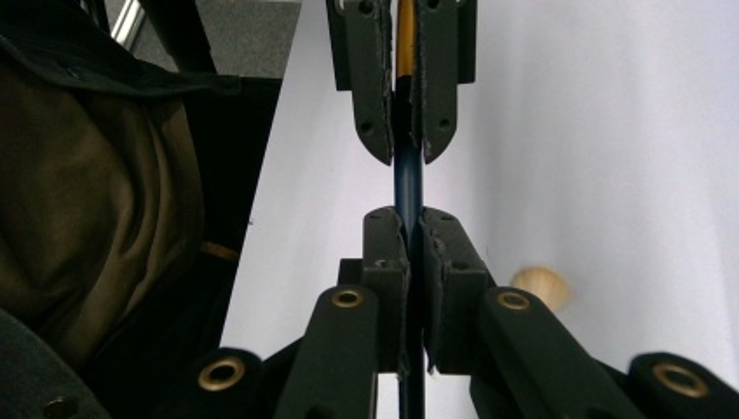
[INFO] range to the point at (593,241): 20.6 centimeters
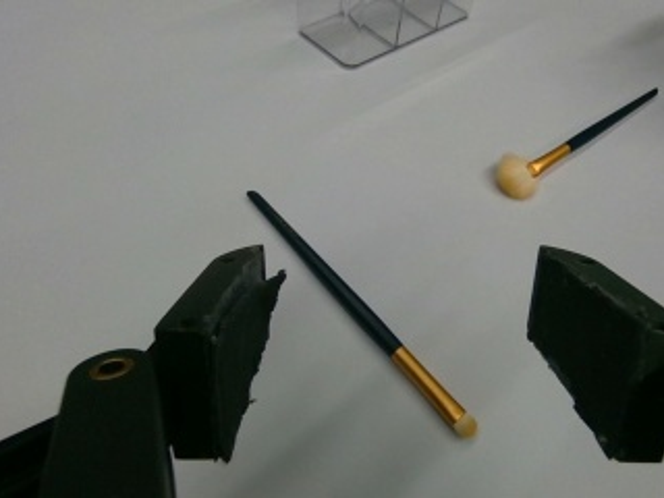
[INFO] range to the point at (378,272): 21.2 centimeters
